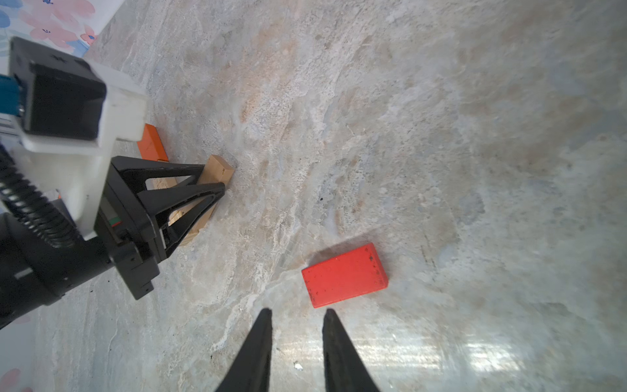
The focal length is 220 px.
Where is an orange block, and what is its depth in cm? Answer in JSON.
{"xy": [151, 146], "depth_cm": 29.1}
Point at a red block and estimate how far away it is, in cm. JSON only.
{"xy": [351, 275], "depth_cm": 16.5}
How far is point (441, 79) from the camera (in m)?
0.16
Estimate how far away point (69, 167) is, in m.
0.12
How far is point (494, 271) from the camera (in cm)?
13.9
